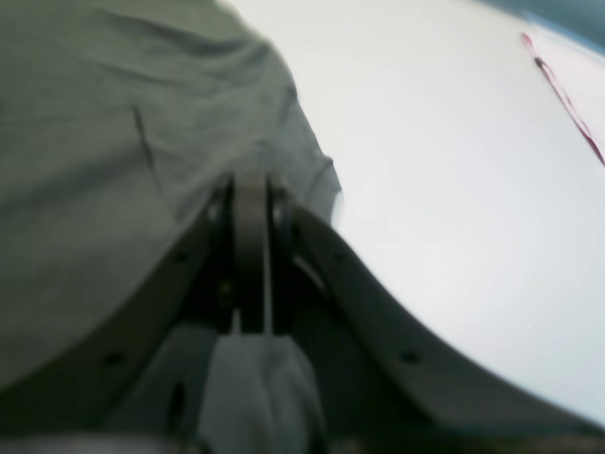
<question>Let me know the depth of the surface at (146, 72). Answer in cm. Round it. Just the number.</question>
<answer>25</answer>
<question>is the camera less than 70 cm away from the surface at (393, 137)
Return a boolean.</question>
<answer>true</answer>
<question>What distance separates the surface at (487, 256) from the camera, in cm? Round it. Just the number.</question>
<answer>30</answer>
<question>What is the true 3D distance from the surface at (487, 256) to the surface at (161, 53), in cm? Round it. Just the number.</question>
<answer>28</answer>
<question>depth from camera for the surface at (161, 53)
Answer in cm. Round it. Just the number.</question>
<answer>27</answer>
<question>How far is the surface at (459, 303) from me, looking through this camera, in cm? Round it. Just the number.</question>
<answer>26</answer>
